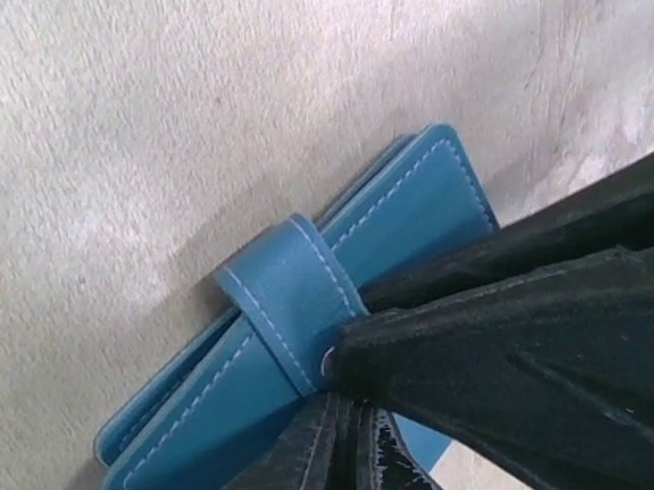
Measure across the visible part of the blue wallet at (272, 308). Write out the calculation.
Actual span ~ 2.9 cm
Edge pixels: (227, 261), (323, 360)
Span in pixels = sqrt((323 - 227)**2 + (360 - 261)**2) = 138 px
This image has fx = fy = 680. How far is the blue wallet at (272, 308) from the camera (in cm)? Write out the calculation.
Distance from the camera = focal length * actual span / span in pixels = 680 * 2.9 / 138 = 14.3 cm
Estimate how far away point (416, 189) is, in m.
0.151
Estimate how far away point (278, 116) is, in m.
0.145
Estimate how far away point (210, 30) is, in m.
0.130
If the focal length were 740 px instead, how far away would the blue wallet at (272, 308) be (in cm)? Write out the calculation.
Distance from the camera = focal length * actual span / span in pixels = 740 * 2.9 / 138 = 15.6 cm
